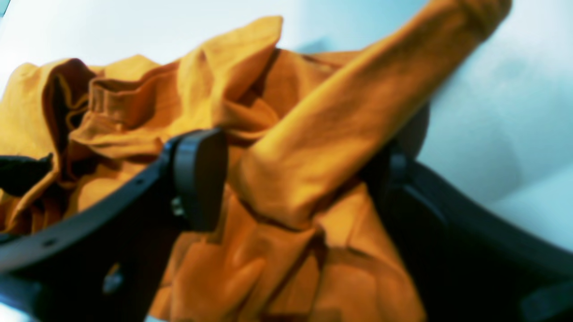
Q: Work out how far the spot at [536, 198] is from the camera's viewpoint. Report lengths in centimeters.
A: 9.1
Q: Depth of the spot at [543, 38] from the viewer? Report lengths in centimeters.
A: 9.4
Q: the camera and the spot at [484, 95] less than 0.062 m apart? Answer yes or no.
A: no
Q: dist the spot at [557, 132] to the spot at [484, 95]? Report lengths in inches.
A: 1.1
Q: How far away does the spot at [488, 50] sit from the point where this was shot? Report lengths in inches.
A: 4.0
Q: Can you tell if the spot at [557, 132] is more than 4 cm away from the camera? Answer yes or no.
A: yes
